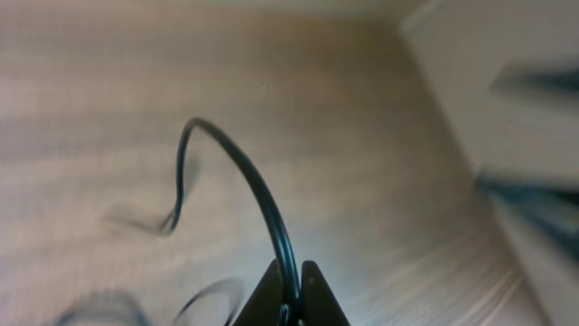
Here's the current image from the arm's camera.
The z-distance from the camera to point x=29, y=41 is 42 centimeters.
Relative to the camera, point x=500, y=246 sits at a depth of 74 centimeters.
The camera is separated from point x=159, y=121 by 46 centimeters.
